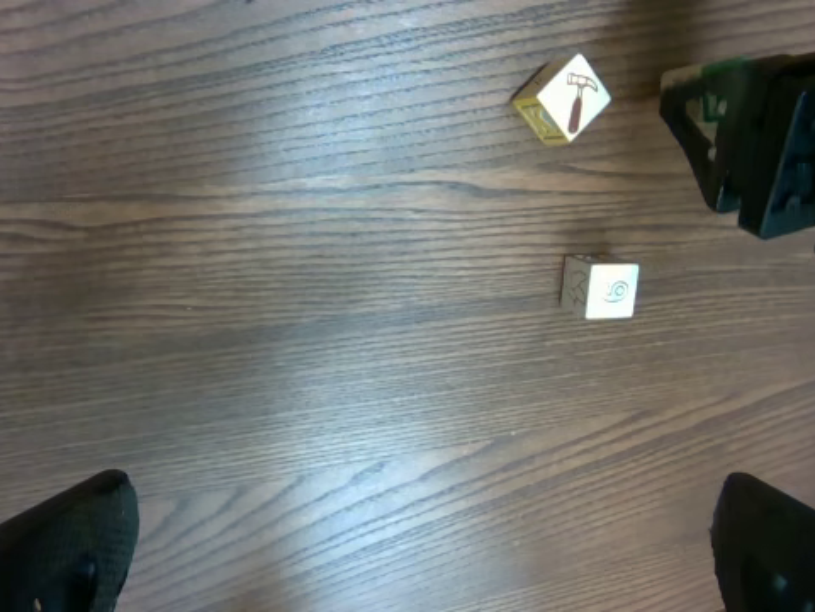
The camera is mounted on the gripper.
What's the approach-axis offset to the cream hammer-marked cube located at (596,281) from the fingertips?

202 millimetres

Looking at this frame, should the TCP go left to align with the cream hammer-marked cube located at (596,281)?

no

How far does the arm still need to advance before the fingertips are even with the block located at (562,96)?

212 millimetres

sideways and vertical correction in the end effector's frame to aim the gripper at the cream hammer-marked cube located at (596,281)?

right 97 millimetres, then down 46 millimetres

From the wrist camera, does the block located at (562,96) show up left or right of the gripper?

right

